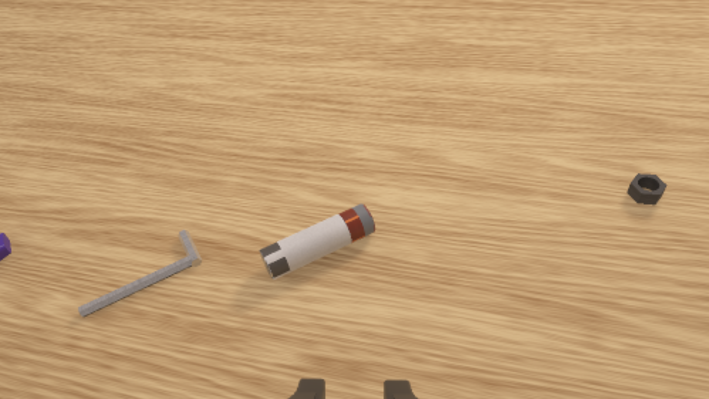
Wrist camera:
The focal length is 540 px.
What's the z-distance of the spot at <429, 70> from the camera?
331 mm.

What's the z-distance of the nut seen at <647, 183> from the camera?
244 mm.

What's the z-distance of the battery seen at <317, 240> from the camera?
226 mm.

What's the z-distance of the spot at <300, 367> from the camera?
200 mm.

